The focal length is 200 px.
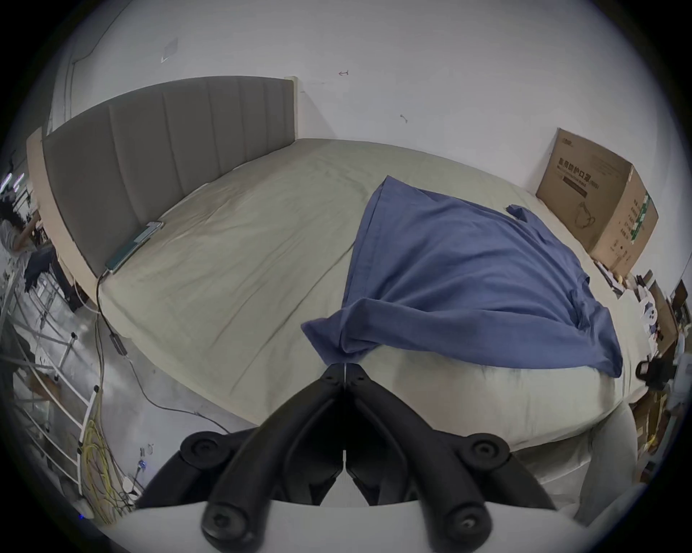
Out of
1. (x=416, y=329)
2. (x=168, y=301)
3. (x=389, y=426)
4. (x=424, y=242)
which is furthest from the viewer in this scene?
(x=424, y=242)

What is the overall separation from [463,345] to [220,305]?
0.880 ft

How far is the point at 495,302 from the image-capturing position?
0.223 m

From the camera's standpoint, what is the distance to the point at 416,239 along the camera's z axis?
304 mm

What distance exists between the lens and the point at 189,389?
0.138 meters

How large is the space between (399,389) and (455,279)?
0.158 metres

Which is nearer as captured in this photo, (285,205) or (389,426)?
(389,426)

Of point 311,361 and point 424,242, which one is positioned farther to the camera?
point 424,242

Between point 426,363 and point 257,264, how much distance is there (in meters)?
0.236

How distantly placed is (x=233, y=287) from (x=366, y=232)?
0.214m

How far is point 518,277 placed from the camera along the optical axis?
0.846 ft

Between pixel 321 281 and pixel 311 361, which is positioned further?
pixel 321 281

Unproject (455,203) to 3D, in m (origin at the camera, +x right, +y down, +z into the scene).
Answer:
(0.247, -0.168, 0.404)

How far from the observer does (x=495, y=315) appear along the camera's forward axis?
18.8 centimetres

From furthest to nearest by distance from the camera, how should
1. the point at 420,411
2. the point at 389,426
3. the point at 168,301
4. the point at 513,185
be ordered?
the point at 513,185 > the point at 168,301 > the point at 420,411 > the point at 389,426

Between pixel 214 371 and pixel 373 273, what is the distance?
21.0 cm

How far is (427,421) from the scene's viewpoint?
0.138 metres

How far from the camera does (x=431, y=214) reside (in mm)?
368

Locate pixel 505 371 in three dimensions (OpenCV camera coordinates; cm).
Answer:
(17.5, 10.4, 16.6)

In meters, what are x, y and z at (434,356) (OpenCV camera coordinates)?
(0.087, 0.079, 0.181)

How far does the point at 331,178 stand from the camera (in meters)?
0.492

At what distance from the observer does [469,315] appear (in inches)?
7.39

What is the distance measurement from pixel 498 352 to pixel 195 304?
35.2 cm
